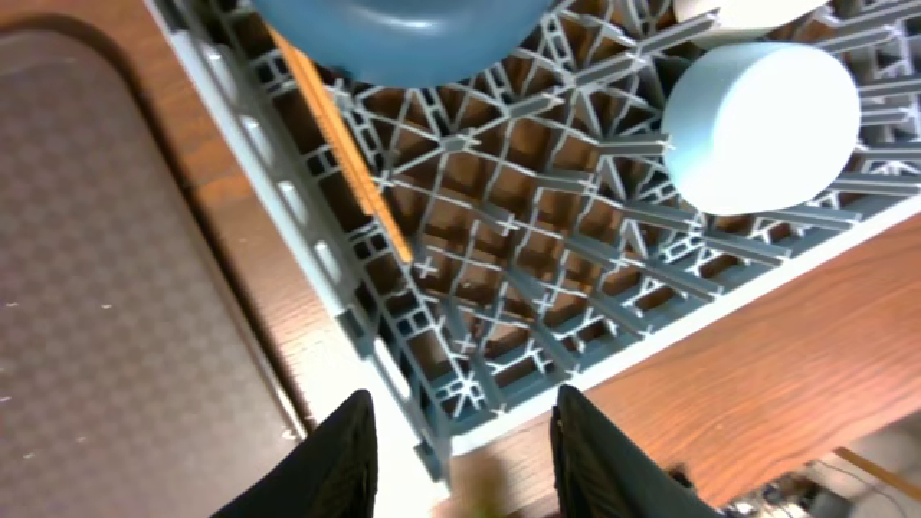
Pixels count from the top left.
Input: Fingertips to the white cup at (763, 107), what's the distance? In cm, please. Format: JSON
Output: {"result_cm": 28.7}
